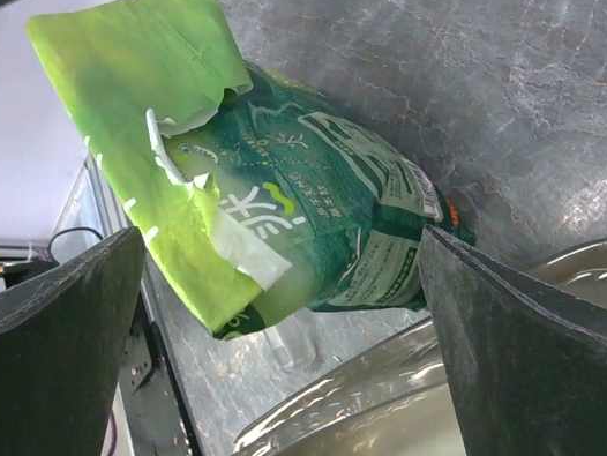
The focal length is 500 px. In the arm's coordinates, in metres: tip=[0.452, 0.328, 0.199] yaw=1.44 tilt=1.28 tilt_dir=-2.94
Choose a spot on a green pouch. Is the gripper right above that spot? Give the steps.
Green pouch: pixel (279, 207)
Where the gripper would land: (531, 265)
Gap right in the picture ≈ -0.035 m
Gap up in the picture ≈ 0.019 m
Picture right, in the arm's axes = (cos(yaw), sin(yaw)) = (cos(1.44), sin(1.44)) = (0.130, 0.991)
Picture up, in the arm's axes = (-sin(yaw), cos(yaw)) = (-0.991, 0.130)
Move = gap right × picture right + gap up × picture up = -0.035 × (0.130, 0.991) + 0.019 × (-0.991, 0.130) = (-0.023, -0.032) m
Goal = tip + move = (0.452, 0.328) + (-0.023, -0.032) = (0.429, 0.296) m
Distance to move = √((-0.023)² + (-0.032)²) = 0.039 m
Lined up (within 0.02 m)? 0.039 ≥ 0.02, so no
